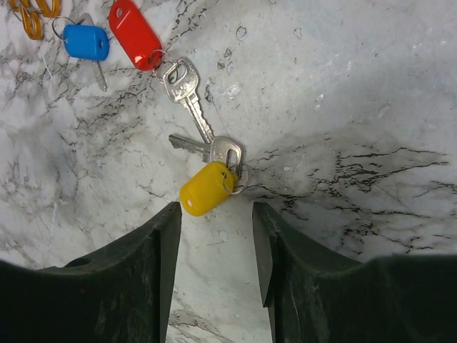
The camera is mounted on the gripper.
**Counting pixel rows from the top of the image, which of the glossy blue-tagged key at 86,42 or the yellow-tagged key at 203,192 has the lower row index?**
The glossy blue-tagged key

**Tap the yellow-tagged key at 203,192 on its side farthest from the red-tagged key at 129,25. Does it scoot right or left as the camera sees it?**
Left

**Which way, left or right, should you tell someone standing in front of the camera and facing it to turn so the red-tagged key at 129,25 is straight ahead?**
Right

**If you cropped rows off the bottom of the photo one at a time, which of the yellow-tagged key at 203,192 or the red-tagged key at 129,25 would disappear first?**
The yellow-tagged key

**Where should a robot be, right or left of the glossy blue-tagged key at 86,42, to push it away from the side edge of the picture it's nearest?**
Left

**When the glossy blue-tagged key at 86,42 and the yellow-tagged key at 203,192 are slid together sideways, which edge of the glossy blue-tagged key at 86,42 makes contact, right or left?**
Right

